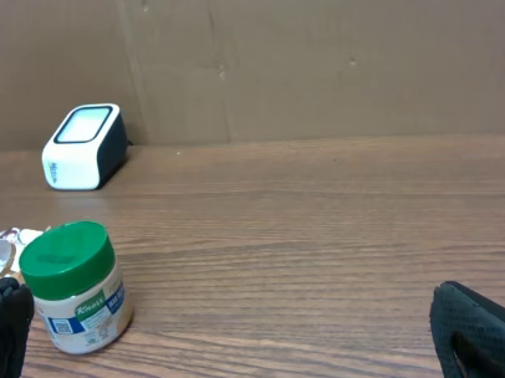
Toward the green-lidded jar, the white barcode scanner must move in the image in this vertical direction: down.
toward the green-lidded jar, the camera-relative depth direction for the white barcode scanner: closer
